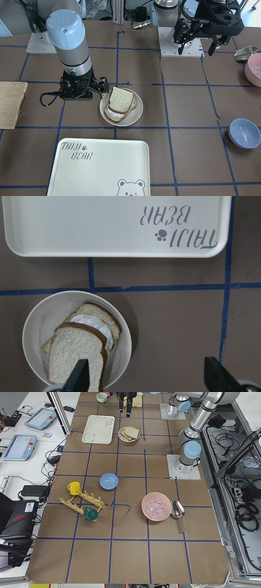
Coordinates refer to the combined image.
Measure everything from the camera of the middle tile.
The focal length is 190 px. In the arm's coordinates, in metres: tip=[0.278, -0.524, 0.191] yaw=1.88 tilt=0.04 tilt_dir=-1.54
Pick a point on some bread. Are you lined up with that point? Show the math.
Bread: at (73, 352)
Where the gripper would land: (142, 314)
Offset right in the picture ≈ -0.118 m
Offset up in the picture ≈ -0.057 m
Picture right, in the arm's axes = (cos(yaw), sin(yaw)) = (cos(1.88), sin(1.88)) = (-0.304, 0.953)
Picture up, in the arm's axes = (-sin(yaw), cos(yaw)) = (-0.953, -0.304)
Move = offset right · picture right + offset up · picture up = -0.118 · (-0.304, 0.953) + (-0.057) · (-0.953, -0.304) = (0.090, -0.095) m
Target = tip + move = (0.278, -0.524) + (0.090, -0.095) = (0.368, -0.619) m
Distance to move = √(0.090² + (-0.095)²) = 0.131 m
Lined up (within 0.02 m)? 0.131 ≥ 0.02, so no
